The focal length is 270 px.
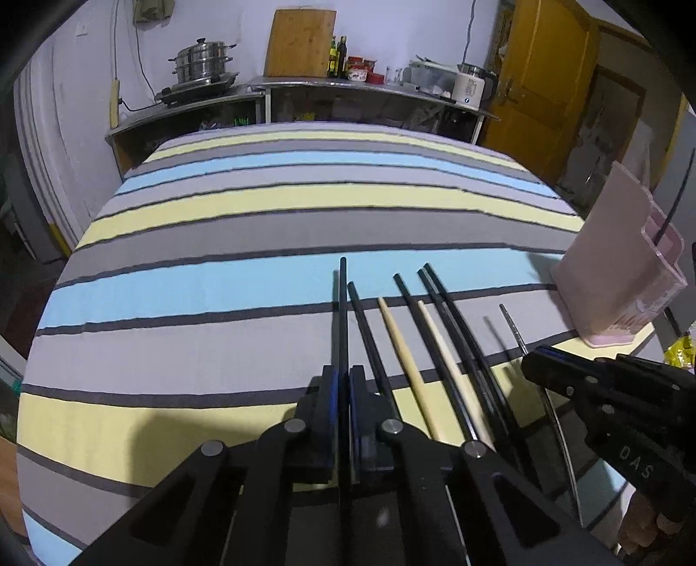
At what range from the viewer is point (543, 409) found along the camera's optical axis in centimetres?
13.0

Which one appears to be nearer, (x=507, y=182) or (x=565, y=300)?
(x=565, y=300)

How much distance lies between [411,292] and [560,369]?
0.110 m

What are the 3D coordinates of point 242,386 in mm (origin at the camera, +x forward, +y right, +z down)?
(127, -53, 43)

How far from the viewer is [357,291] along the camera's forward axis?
173 mm

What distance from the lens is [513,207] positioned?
29.3cm

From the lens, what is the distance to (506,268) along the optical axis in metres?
0.207

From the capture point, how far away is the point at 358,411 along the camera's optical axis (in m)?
0.089

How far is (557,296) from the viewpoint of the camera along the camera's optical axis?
0.641 feet

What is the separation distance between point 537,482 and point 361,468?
12.8cm

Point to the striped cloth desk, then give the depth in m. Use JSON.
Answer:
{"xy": [261, 227], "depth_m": 0.203}

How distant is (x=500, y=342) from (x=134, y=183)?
44.5 cm

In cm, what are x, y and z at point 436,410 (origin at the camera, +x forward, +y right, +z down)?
(12.9, 4.9, 5.7)

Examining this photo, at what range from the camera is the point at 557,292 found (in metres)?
0.199

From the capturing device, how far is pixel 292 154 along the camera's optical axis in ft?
0.988

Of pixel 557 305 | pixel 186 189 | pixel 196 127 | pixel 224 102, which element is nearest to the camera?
pixel 557 305

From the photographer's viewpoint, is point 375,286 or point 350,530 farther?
point 375,286
